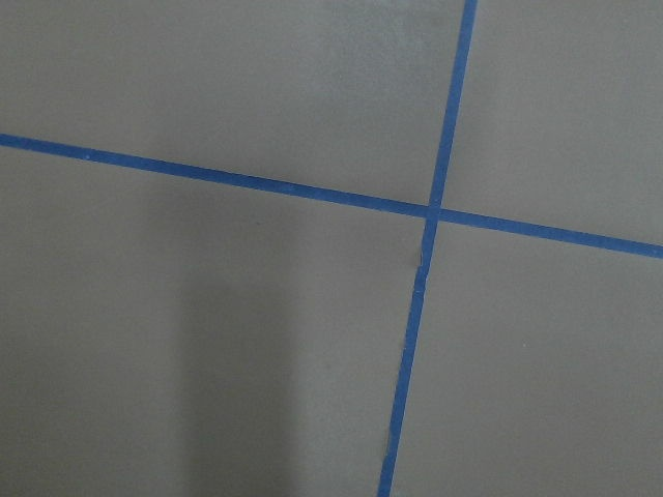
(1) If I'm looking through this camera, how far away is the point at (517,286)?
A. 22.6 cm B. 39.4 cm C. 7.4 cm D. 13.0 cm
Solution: B.
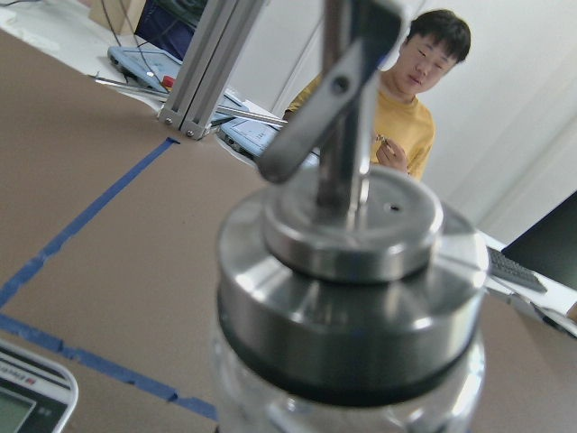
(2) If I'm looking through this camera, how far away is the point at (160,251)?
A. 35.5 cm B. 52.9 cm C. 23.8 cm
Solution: A.
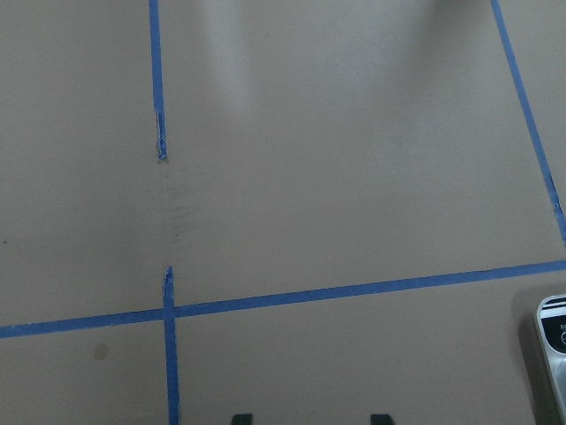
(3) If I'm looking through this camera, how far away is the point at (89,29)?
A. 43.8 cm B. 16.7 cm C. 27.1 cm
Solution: A.
